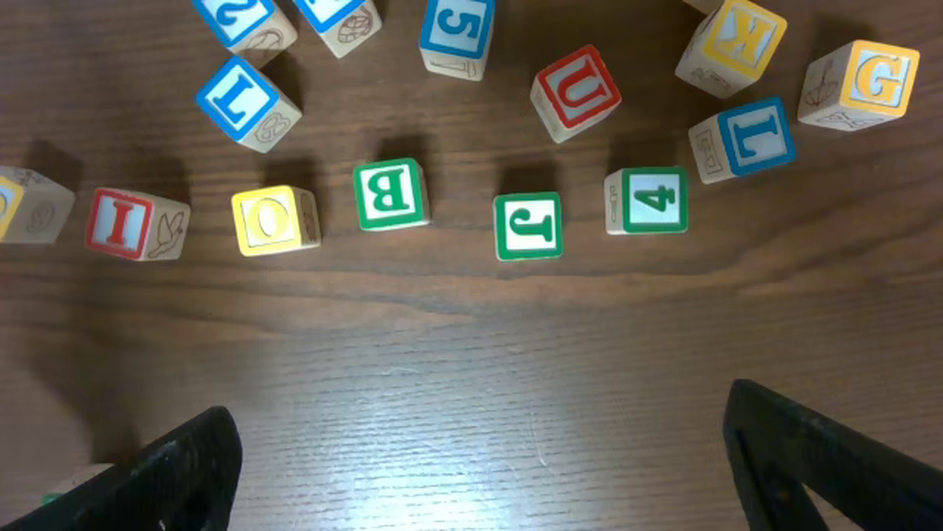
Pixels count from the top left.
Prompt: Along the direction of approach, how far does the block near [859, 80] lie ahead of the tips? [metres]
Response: 0.158 metres.

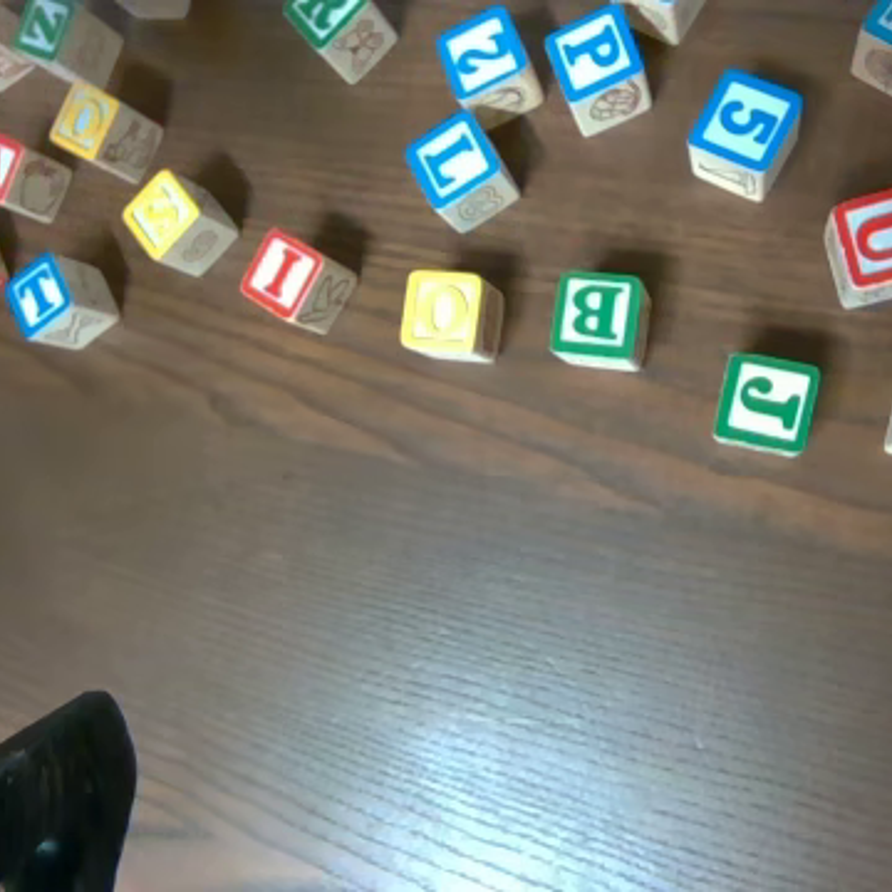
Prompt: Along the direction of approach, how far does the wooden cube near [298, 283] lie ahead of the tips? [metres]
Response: 0.247 metres.

